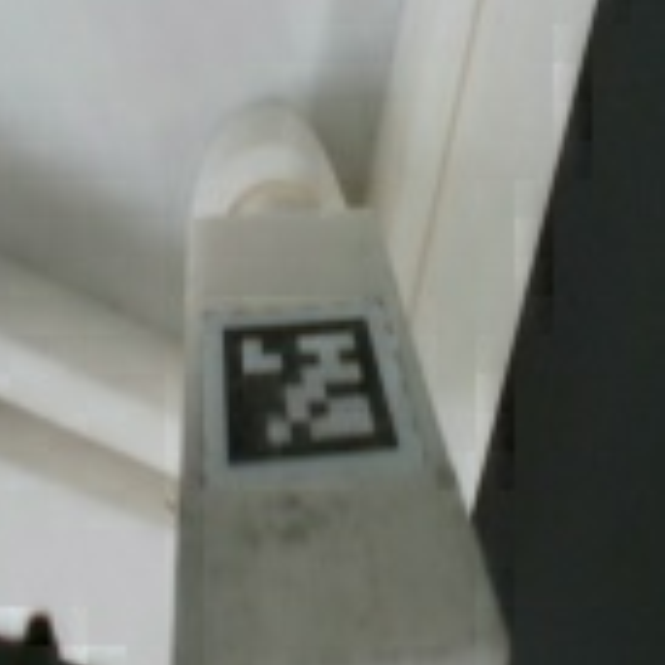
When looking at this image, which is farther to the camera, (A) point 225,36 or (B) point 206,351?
(A) point 225,36

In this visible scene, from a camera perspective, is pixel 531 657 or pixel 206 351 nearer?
pixel 206 351

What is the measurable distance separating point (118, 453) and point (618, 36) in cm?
12.1

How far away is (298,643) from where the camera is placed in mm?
69

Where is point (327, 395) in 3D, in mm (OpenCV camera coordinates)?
(-1, 4, 94)

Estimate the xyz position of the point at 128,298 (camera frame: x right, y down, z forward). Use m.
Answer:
(-0.044, -0.004, 0.167)

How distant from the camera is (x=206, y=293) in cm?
10.9

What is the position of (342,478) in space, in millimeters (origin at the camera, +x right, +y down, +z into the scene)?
(1, 9, 84)

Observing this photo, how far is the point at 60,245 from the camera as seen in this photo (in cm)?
16.2

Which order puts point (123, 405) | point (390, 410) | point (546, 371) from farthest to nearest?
point (546, 371) → point (123, 405) → point (390, 410)

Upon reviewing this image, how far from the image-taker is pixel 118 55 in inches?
6.20

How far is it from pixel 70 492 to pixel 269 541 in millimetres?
81

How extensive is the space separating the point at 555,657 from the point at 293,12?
0.116 metres

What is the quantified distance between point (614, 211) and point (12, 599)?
0.140 m

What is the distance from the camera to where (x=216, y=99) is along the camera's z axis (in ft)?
0.531

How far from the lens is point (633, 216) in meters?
0.183

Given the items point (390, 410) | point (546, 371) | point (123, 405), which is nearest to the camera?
point (390, 410)

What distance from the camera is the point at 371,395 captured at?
0.309 ft

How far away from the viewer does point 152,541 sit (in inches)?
5.90

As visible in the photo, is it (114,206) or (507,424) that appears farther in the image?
(507,424)

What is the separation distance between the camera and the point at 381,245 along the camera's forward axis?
121 mm

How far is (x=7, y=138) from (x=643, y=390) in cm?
15.1

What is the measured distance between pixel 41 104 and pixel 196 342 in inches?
2.93
